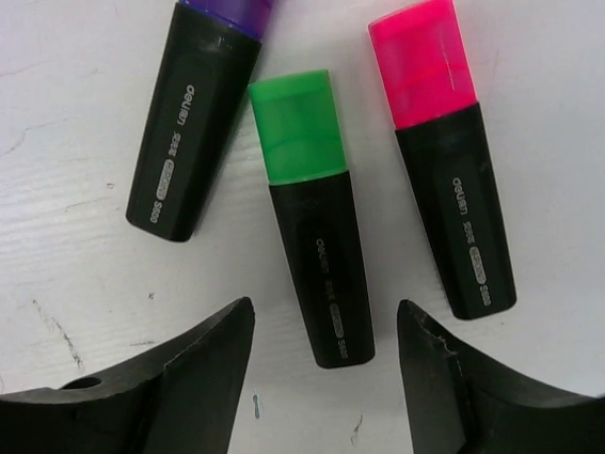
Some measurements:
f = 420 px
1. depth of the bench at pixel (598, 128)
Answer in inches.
It's about 5.6 in away.
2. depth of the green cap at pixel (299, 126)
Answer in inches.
It's about 5.2 in away.
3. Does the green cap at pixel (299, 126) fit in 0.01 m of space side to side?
no
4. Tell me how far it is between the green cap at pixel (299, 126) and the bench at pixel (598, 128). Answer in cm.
Somewhere around 10.2 cm.
